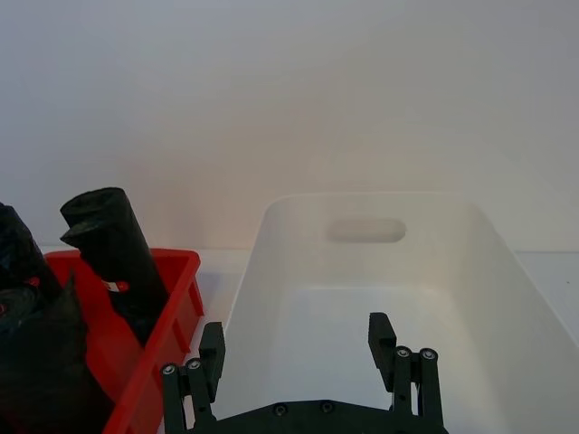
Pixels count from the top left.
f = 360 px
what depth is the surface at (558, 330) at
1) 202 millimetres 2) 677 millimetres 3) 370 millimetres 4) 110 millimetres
1)

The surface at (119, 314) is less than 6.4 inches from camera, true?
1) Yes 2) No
2)

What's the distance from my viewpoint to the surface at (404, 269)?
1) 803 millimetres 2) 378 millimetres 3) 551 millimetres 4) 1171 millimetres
2)

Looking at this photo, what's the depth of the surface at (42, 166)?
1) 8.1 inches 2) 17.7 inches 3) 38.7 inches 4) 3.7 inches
2)

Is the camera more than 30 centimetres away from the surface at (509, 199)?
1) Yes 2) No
1)

